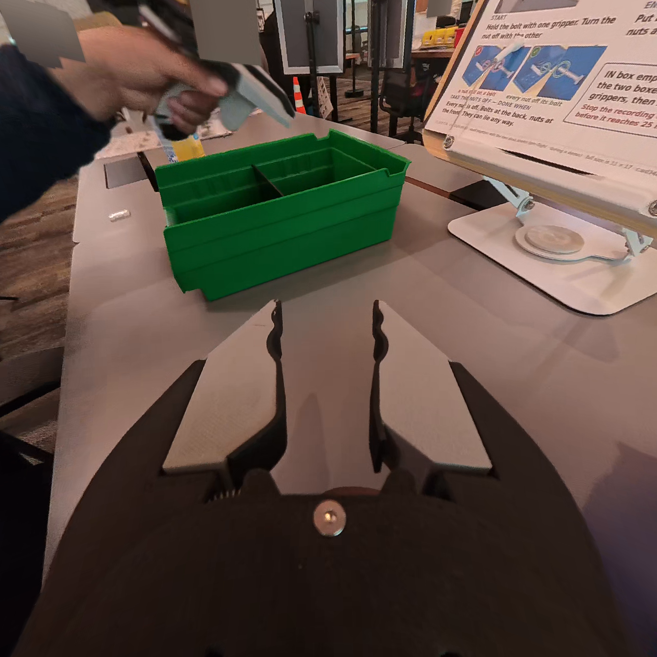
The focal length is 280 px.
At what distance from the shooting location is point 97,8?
4.116 m

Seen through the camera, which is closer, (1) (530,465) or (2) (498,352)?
(1) (530,465)

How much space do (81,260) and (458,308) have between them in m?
0.548

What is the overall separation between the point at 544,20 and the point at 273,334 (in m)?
0.373

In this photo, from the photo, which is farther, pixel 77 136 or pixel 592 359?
pixel 77 136

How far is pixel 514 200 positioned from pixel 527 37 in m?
0.174

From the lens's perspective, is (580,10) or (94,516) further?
(580,10)

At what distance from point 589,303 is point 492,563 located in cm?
34.4

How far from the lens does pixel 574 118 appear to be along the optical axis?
8.88 inches

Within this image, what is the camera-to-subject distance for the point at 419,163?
596mm

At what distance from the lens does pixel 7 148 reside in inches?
10.33

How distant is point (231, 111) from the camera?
0.304 metres

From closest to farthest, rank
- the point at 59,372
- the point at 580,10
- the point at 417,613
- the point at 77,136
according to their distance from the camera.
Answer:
the point at 417,613 → the point at 580,10 → the point at 77,136 → the point at 59,372

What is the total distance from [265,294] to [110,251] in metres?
0.305

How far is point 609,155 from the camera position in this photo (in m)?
0.208

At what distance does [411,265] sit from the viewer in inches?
14.05

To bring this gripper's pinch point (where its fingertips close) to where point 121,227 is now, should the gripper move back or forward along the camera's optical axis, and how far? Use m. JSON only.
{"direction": "forward", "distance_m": 0.347}

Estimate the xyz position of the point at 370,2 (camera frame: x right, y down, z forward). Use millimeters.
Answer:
(129, -1010, 855)

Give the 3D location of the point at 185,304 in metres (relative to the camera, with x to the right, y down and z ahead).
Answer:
(-0.175, -0.030, 0.339)

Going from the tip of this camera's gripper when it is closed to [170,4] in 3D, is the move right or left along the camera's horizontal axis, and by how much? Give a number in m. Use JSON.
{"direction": "left", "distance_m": 0.139}

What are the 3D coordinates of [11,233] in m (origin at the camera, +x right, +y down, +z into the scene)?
(-2.697, -0.805, 2.345)

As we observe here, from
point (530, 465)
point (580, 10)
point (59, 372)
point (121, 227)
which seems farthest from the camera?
point (121, 227)

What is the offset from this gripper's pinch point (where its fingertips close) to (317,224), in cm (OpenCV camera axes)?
(-1.3, -10.7, 17.0)

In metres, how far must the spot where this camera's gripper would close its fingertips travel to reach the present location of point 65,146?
0.354

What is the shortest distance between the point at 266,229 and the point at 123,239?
1.103 ft

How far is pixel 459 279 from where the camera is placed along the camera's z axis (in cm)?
33.0

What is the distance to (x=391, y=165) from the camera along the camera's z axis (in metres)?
0.352
